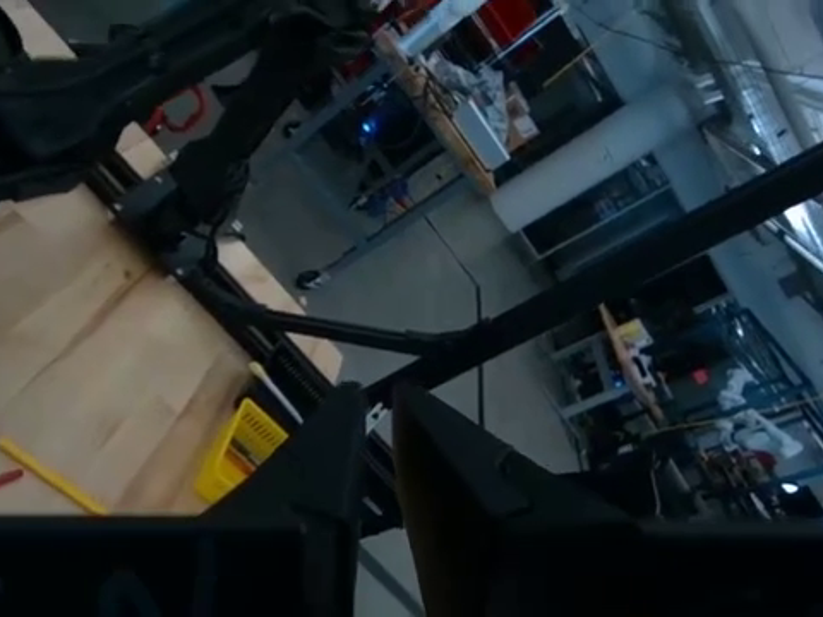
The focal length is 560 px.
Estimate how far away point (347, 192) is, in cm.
355.0
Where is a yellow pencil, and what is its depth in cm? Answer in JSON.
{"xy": [2, 443], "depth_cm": 46.1}
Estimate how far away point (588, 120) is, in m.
4.980
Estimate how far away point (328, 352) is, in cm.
94.1
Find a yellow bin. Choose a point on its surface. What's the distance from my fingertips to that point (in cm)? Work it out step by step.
Where the fingertips would meet: at (382, 410), depth ≈ 11.0 cm
Yellow bin: at (252, 436), depth ≈ 66.4 cm
Forward = object depth − fingertip depth = 66.4 − 11.0 = 55.4 cm
Right of the fingertips ≈ -10.4 cm
Down from the fingertips ≈ 12.8 cm
Total distance = √(forward² + right² + down²) = √(55.4² + (-10.4)² + 12.8²) = 57.8 cm
